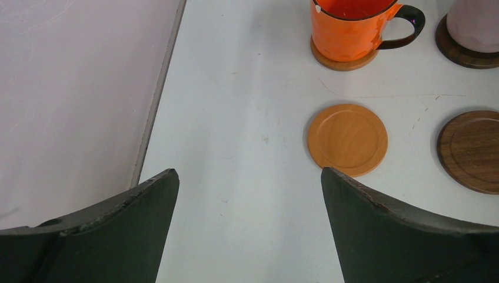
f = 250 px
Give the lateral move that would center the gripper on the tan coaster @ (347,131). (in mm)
116 millimetres to the right to line up with the tan coaster @ (347,131).
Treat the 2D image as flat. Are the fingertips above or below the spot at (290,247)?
The fingertips appear above the spot at (290,247) in the 2D image.
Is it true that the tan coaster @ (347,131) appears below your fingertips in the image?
No.
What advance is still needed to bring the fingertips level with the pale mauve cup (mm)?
Something like 185 millimetres.
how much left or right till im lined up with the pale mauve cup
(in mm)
232 millimetres to the right, roughly.
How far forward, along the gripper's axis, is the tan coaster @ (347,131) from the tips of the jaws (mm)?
Approximately 122 millimetres.
